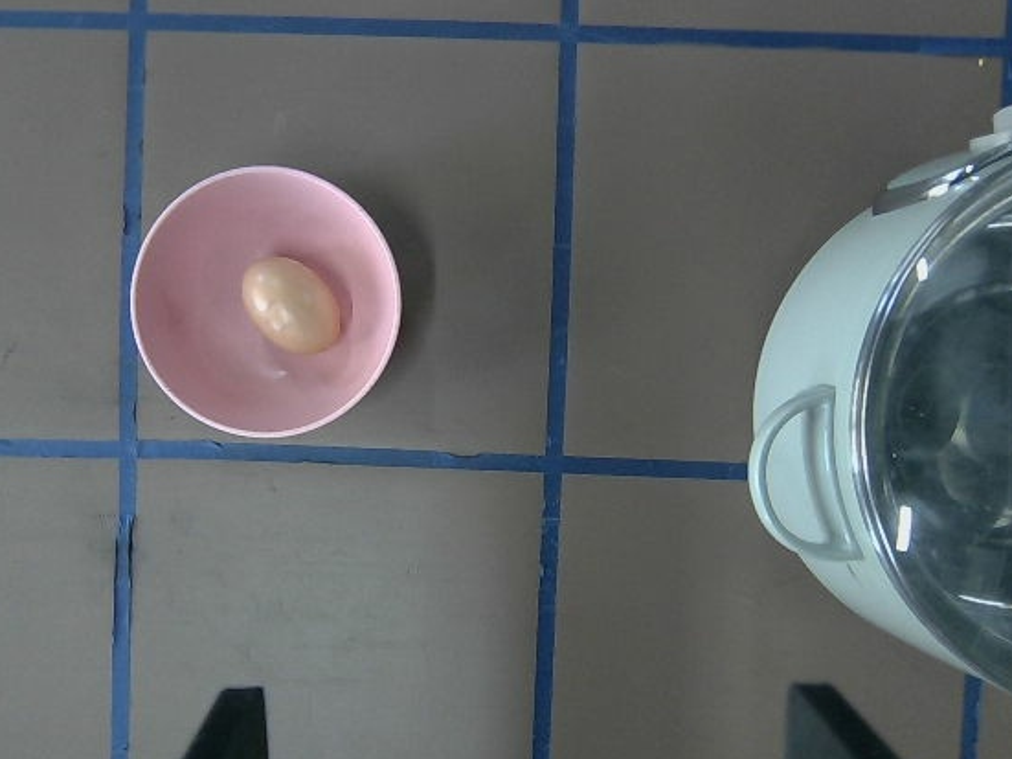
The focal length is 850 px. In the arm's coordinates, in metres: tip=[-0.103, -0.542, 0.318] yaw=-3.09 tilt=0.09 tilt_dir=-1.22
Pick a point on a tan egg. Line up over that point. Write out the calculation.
Tan egg: at (289, 300)
Spot straight below the gripper: (493, 491)
Offset right in the picture ≈ -0.109 m
Offset up in the picture ≈ 0.106 m
Picture right, in the arm's axes = (cos(yaw), sin(yaw)) = (cos(-3.09), sin(-3.09)) = (-0.999, -0.052)
Picture up, in the arm's axes = (-sin(yaw), cos(yaw)) = (0.052, -0.999)
Move = offset right × picture right + offset up × picture up = -0.109 × (-0.999, -0.052) + 0.106 × (0.052, -0.999) = (0.114, -0.100) m
Goal = tip + move = (-0.103, -0.542) + (0.114, -0.100) = (0.011, -0.642) m
Length of the move = √(0.114² + (-0.100)²) = 0.152 m
Lined up to begin with (within 0.02 m)? 0.152 ≥ 0.02, so no
